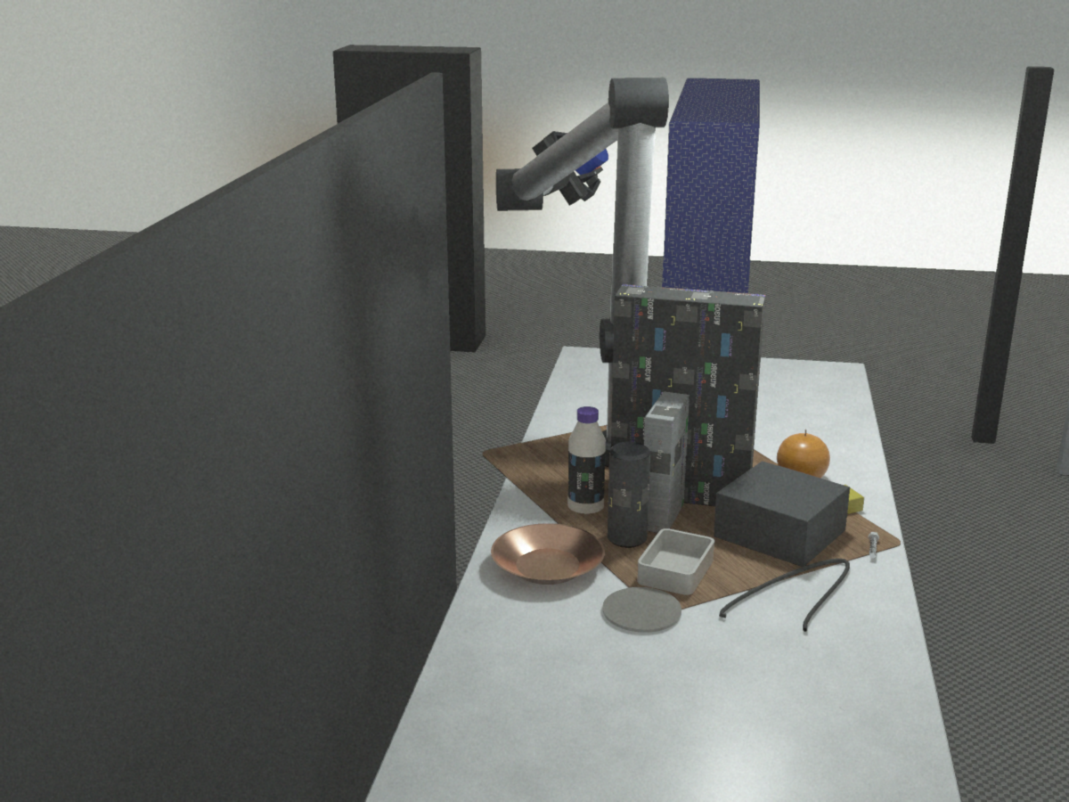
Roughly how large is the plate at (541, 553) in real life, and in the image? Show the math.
Real size: about 14.5 cm
Edges: (491, 553), (604, 553)
Size in the image = 604 - 491 = 113 px
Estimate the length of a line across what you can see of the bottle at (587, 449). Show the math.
Real size: about 15.2 cm
Edges: (587, 406), (587, 512)
Size in the image = 512 - 406 = 106 px
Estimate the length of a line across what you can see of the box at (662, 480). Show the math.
Real size: about 18.5 cm
Edges: (660, 530), (668, 392)
Size in the image = sqrt((668 - 660)^2 + (530 - 392)^2) = 138 px
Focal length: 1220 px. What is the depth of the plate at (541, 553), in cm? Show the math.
Distance from the camera = focal length * real size / size in the image = 1220 * 14.5 / 113 = 156.5 cm
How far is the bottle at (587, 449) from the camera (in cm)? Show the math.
Distance from the camera = focal length * real size / size in the image = 1220 * 15.2 / 106 = 174.9 cm
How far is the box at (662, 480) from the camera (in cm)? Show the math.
Distance from the camera = focal length * real size / size in the image = 1220 * 18.5 / 138 = 163.6 cm
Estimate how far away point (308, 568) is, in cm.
165.2
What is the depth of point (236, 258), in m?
1.348
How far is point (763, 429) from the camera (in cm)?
198.4
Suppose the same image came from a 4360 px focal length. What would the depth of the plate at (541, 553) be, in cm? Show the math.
Distance from the camera = focal length * real size / size in the image = 4360 * 14.5 / 113 = 559.5 cm
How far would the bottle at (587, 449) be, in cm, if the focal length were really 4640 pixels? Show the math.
Distance from the camera = focal length * real size / size in the image = 4640 * 15.2 / 106 = 665.4 cm
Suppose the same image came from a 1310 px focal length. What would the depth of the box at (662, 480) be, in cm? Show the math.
Distance from the camera = focal length * real size / size in the image = 1310 * 18.5 / 138 = 175.6 cm
